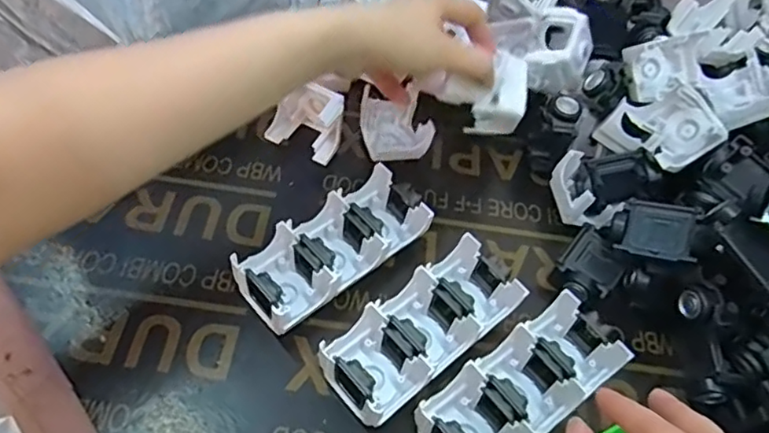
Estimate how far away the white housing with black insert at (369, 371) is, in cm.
37.1
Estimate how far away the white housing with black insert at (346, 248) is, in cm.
42.1
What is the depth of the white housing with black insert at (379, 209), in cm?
43.9
